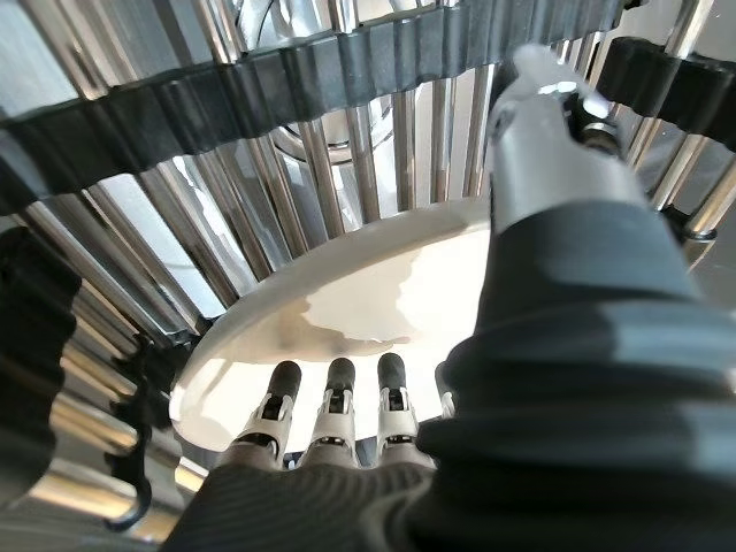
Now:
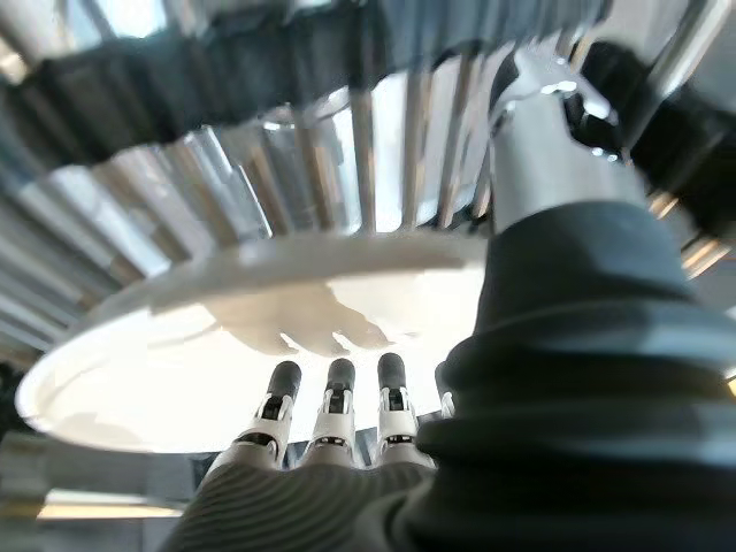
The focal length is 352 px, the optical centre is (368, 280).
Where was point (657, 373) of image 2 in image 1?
on the gripper
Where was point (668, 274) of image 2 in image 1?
on the gripper
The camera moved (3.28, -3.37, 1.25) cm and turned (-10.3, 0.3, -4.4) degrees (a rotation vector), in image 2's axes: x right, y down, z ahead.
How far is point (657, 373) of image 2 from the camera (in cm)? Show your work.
Match in image 1: it moves with the camera, so can't triangulate
Estimated depth ≈ 4.6 cm
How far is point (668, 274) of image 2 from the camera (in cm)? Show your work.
Match in image 1: it moves with the camera, so can't triangulate
Estimated depth ≈ 5.2 cm
